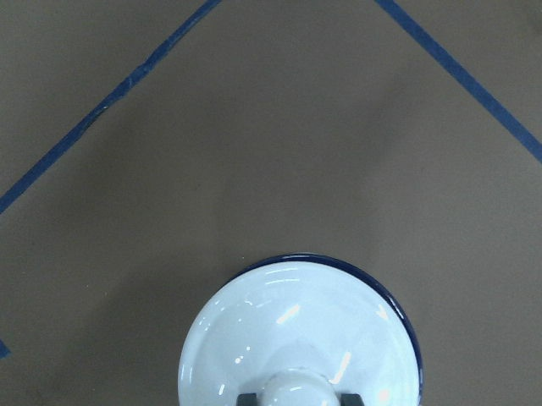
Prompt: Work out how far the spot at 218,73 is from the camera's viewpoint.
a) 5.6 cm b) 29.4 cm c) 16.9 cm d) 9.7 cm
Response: b)

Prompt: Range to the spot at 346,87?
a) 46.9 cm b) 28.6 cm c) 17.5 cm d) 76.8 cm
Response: b)

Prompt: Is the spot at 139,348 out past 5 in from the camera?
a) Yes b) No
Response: a)

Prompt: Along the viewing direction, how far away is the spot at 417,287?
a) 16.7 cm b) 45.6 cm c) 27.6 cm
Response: c)

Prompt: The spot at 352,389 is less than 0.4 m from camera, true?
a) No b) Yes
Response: b)

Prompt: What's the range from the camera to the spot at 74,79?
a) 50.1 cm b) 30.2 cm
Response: b)

